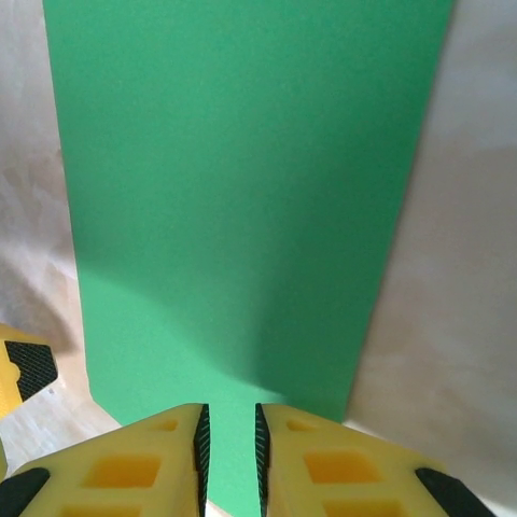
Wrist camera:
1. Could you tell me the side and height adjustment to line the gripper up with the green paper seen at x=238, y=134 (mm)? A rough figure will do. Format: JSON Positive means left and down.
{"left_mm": -1, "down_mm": -59}
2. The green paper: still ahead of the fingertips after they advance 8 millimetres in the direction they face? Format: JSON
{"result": true}
